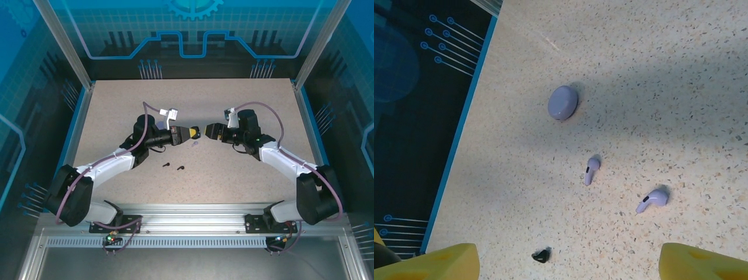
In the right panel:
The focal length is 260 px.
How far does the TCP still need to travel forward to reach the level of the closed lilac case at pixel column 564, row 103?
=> ~10.9 inches
